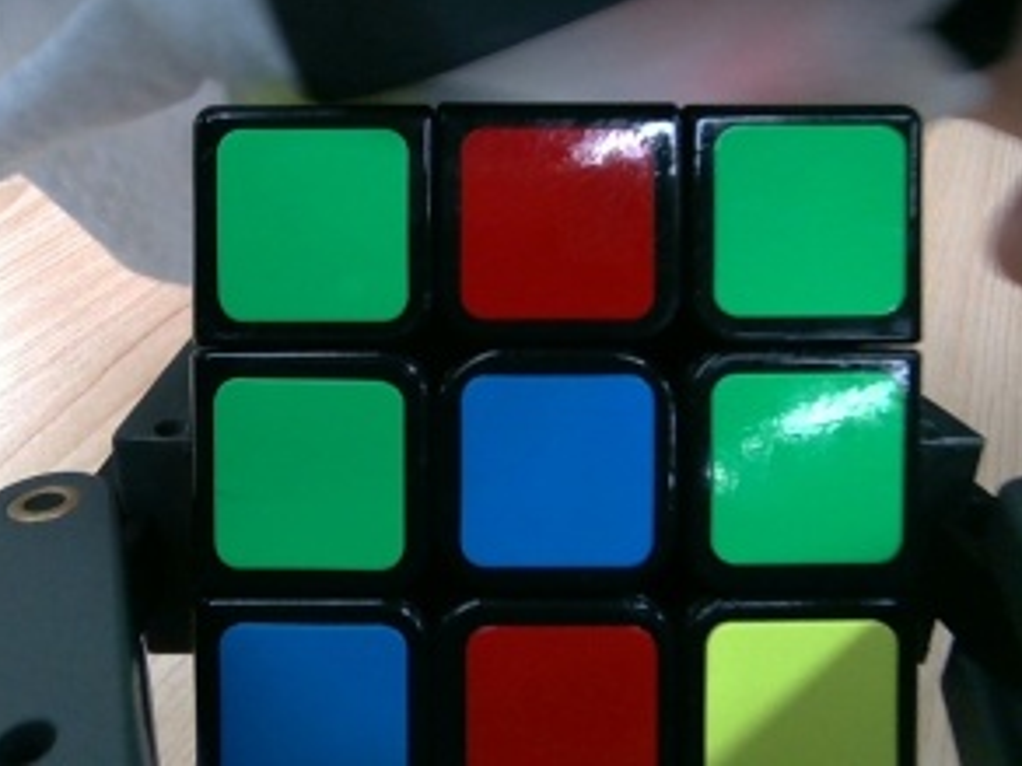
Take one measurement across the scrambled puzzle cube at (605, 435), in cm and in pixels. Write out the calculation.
True size ≈ 6.4 cm
Edge pixels: (197, 435), (915, 435)
Size in pixels = 915 - 197 = 718 px
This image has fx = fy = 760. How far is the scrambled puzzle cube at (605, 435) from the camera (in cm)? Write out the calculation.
Depth = focal length × true size / size in pixels = 760 × 6.4 / 718 = 6.8 cm
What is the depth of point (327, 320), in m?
0.07
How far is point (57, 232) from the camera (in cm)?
25.0
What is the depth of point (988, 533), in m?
0.07
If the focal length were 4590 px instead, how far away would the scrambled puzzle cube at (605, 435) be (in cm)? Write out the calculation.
Depth = focal length × true size / size in pixels = 4590 × 6.4 / 718 = 40.9 cm
